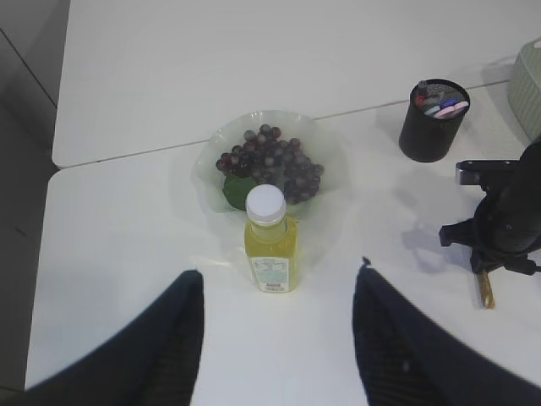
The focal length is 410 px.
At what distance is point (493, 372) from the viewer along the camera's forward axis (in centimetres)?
7.1

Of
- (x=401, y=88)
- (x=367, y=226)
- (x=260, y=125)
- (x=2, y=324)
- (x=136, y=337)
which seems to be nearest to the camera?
(x=136, y=337)

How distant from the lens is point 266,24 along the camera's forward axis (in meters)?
0.888

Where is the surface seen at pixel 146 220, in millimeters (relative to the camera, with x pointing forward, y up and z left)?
(653, -50, 195)

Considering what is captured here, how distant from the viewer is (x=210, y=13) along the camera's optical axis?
3.027 feet

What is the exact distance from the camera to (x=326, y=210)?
63.8 centimetres

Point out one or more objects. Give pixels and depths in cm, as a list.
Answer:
- black pen holder (434, 121): 58.8 cm

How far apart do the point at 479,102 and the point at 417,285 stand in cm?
36.3

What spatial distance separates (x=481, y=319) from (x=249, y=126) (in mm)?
427

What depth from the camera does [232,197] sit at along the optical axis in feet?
2.000

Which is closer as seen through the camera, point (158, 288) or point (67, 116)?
point (158, 288)

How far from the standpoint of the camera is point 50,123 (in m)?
1.405

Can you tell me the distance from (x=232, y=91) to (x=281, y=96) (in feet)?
0.317

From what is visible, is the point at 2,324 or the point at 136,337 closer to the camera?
the point at 136,337

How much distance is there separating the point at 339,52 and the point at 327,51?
2.4 cm

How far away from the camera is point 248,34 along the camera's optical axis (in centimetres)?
87.5

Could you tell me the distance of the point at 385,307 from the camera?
94 mm

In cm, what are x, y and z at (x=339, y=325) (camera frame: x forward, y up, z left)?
(54.5, -17.8, -9.0)
